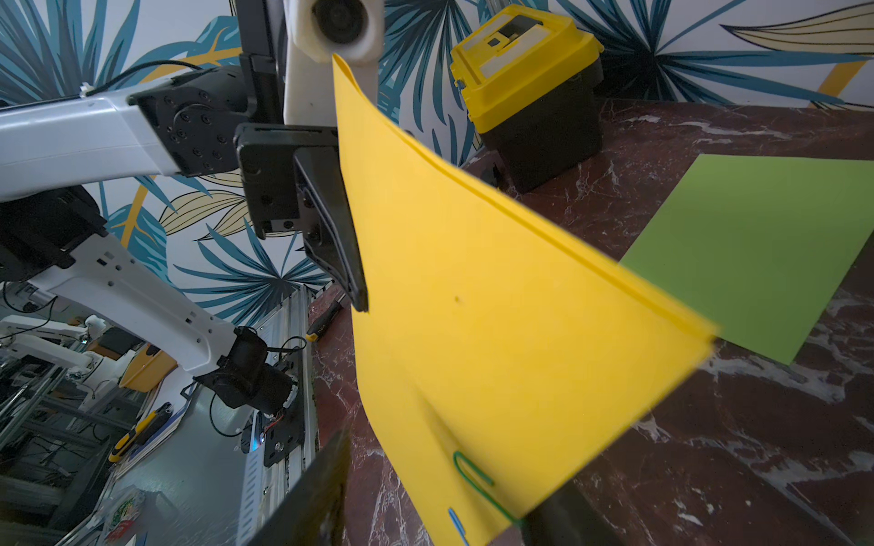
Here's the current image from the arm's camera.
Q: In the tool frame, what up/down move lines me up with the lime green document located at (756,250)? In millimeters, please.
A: 26 mm down
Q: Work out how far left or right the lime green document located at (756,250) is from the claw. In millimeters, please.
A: 303 mm to the right
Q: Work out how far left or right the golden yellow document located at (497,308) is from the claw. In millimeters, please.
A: 12 mm to the right
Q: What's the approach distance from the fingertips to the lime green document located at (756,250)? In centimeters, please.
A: 20.2 cm
